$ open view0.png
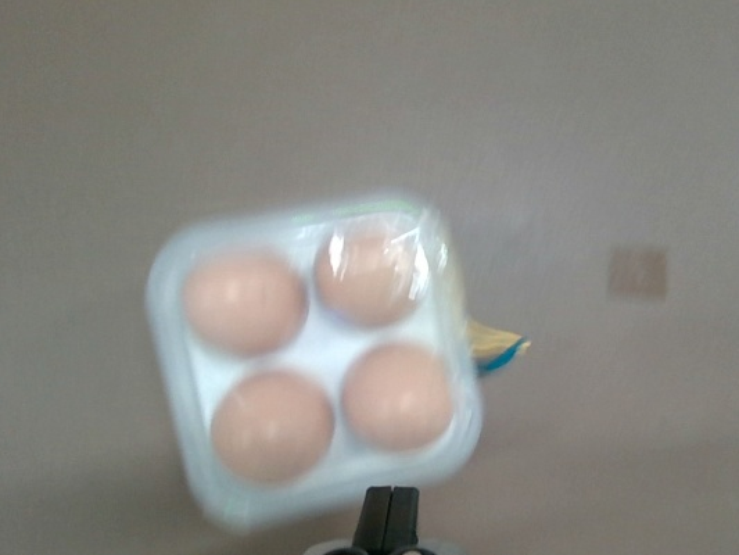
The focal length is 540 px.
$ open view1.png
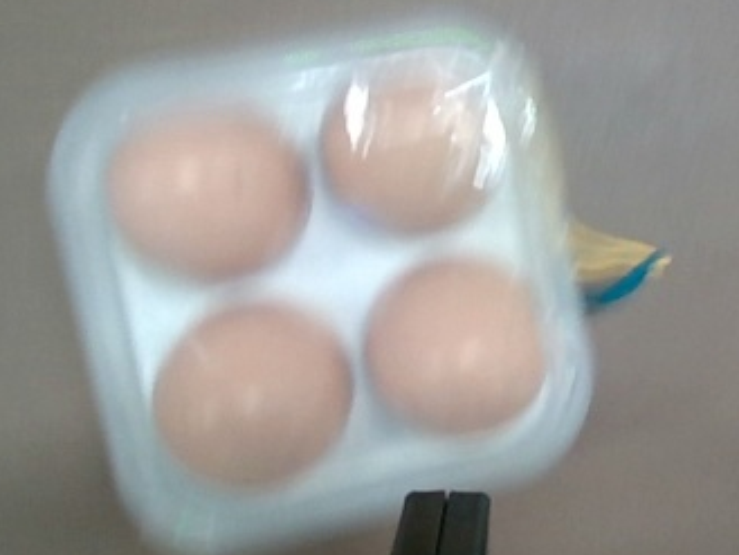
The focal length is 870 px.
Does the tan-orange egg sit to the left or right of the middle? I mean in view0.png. left
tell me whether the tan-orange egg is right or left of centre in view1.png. left
